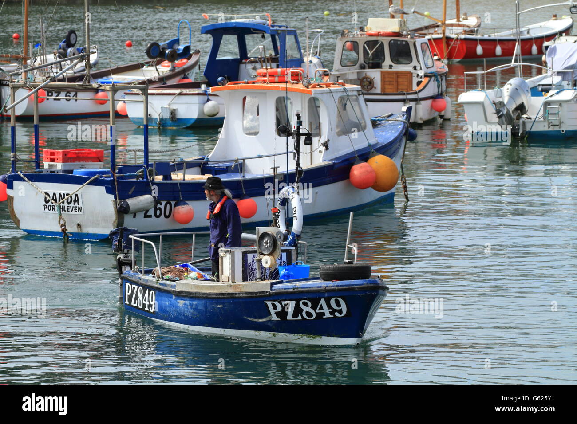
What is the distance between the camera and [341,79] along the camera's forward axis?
28.7 meters

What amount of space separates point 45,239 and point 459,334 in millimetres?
8106

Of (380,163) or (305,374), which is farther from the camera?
(380,163)

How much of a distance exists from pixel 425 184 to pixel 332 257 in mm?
6637

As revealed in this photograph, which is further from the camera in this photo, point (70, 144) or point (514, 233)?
point (70, 144)

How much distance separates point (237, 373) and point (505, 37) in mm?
42536

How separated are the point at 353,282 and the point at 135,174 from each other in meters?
6.76

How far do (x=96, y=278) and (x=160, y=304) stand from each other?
2664 mm

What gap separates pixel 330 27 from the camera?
62875 mm

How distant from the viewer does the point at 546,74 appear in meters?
31.3

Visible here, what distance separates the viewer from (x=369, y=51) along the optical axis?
29250mm

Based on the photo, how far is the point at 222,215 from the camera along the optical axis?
11195 mm

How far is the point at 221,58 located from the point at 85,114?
5383 millimetres

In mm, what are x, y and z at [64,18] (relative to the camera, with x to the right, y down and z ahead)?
(-16853, -14548, 70688)

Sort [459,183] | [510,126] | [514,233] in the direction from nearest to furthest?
[514,233] < [459,183] < [510,126]

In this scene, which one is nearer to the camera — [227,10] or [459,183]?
[459,183]

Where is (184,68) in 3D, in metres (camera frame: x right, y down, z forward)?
(-3.78, -5.24, 34.25)

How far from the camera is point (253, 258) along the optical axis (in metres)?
10.9

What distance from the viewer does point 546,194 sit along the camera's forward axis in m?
19.8

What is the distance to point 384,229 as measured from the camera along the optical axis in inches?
674

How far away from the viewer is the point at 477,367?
1018 cm

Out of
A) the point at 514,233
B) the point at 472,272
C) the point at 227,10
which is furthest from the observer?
the point at 227,10
